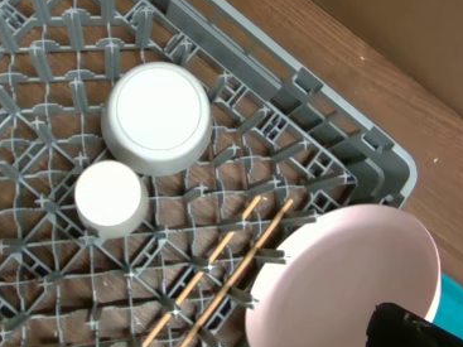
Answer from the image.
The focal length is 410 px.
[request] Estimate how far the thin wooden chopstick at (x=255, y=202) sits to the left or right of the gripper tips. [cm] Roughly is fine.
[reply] 9 cm to the right
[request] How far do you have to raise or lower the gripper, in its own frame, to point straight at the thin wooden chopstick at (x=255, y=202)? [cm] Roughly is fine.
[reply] 17 cm down
